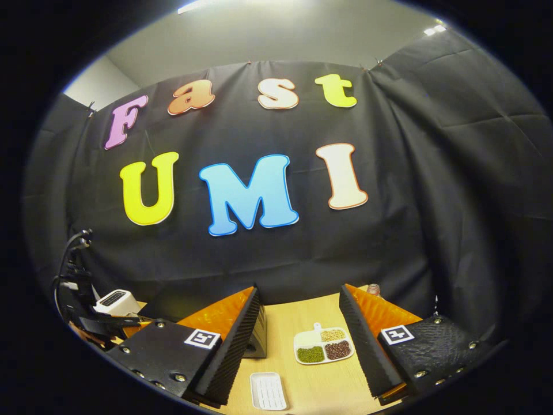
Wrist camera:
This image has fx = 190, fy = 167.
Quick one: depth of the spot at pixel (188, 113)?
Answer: about 0.648 m
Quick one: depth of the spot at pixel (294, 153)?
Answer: about 0.683 m
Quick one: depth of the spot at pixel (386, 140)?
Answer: about 0.704 m
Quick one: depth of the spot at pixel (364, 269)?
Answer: about 0.641 m
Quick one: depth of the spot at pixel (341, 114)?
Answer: about 0.716 m
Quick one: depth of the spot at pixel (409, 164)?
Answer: about 0.650 m
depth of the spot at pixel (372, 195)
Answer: about 0.676 m
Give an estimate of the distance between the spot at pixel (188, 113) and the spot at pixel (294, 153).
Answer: about 0.519 m
